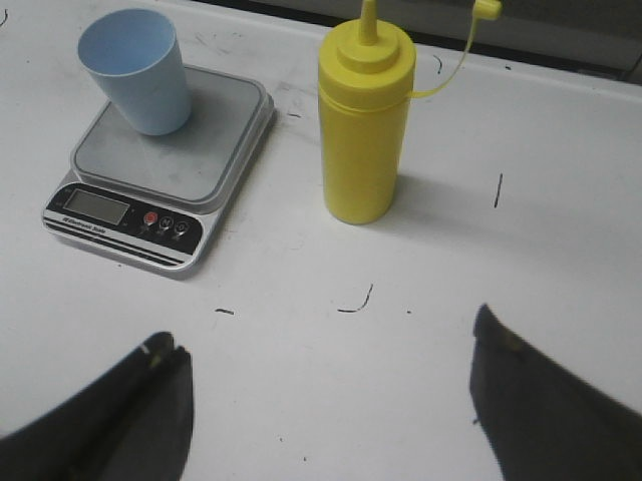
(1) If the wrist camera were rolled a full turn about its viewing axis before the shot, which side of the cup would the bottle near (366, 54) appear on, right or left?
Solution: Right
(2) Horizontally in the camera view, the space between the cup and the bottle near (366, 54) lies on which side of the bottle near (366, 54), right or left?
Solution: Left
